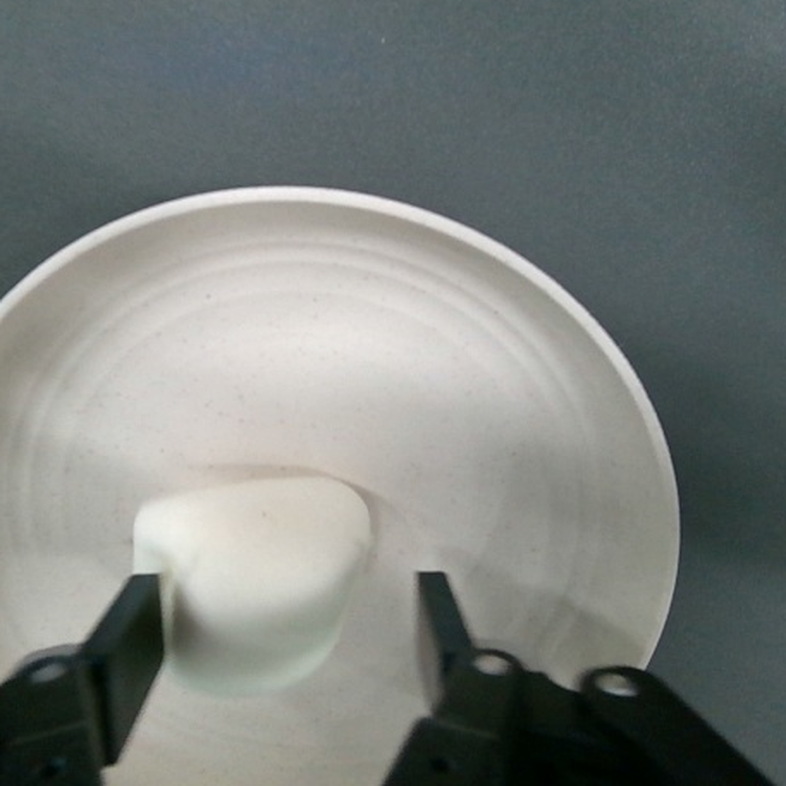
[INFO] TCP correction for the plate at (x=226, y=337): Left: 19 millimeters, up: 72 millimeters.
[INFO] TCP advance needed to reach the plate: 25 millimeters.
